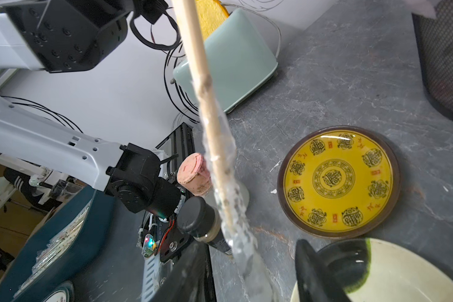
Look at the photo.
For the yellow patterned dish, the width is 5.8 in.
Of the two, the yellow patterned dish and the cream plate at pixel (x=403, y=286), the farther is the yellow patterned dish.
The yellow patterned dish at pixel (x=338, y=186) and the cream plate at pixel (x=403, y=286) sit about 4.2 in from each other.
